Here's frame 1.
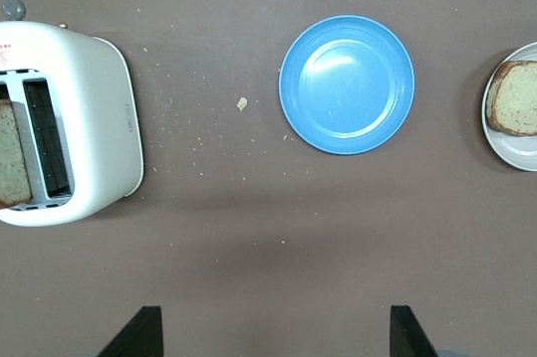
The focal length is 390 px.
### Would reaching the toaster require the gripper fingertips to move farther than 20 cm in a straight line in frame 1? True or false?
True.

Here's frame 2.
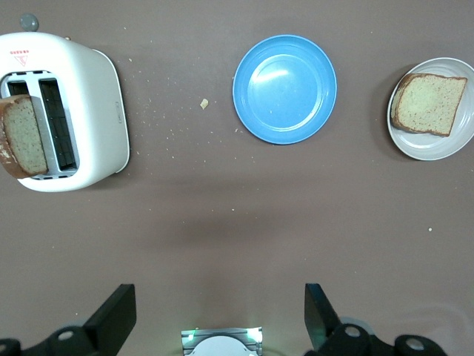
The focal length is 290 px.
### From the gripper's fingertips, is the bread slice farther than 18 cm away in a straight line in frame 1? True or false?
True.

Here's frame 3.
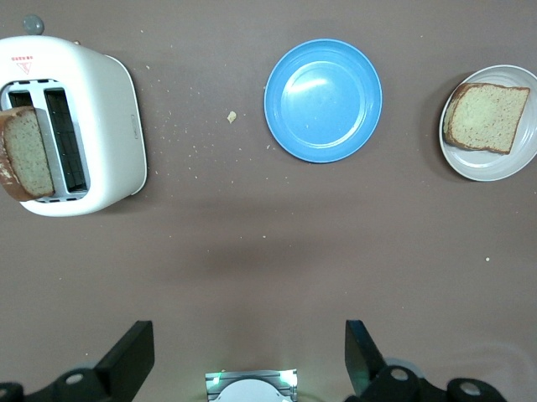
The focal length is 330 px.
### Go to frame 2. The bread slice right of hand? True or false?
False.

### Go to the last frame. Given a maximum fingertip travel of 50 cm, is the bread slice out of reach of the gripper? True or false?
False.

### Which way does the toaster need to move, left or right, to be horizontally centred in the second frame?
Right.

